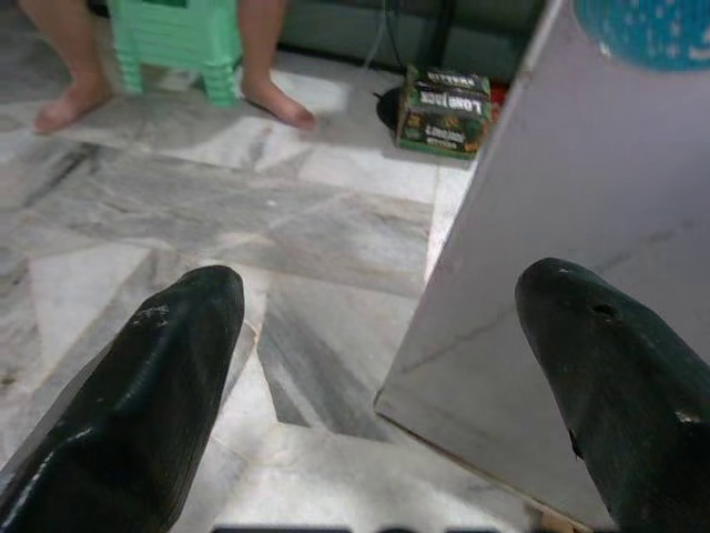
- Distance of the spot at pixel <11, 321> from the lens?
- 816 mm
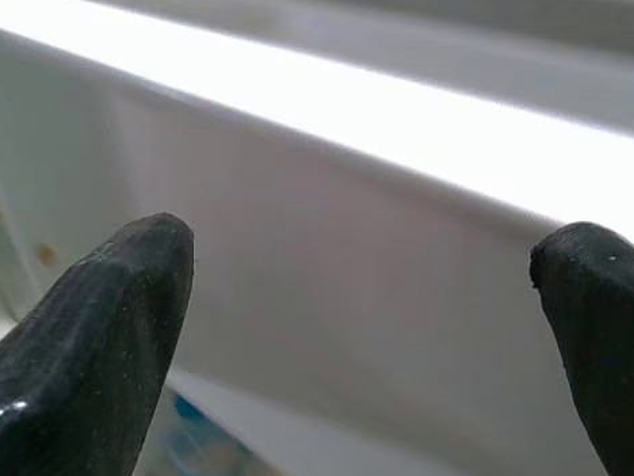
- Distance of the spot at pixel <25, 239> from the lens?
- 333 mm
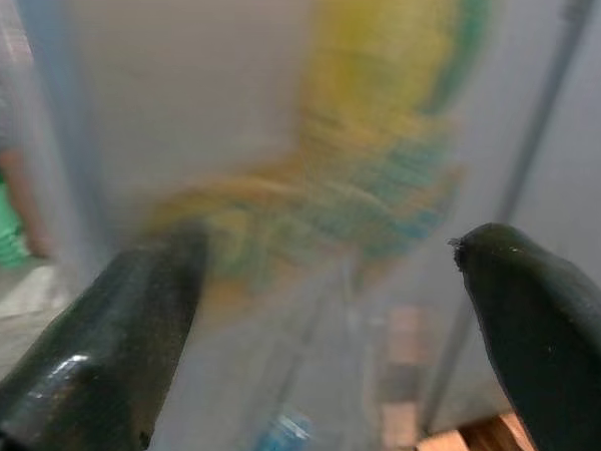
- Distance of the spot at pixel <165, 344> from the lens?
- 75 mm
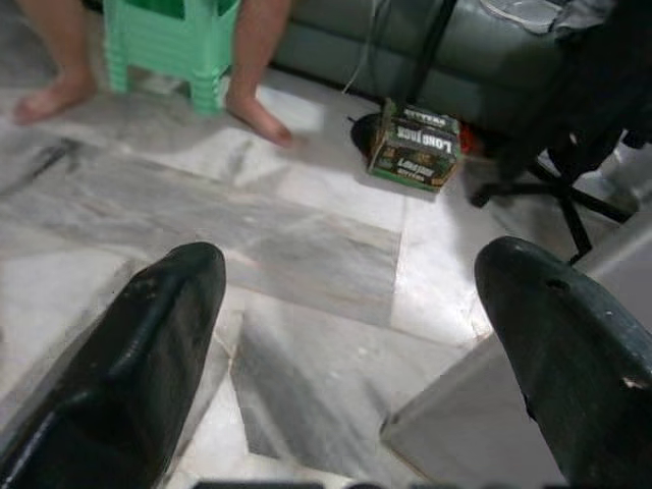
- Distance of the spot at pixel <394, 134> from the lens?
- 1103 mm
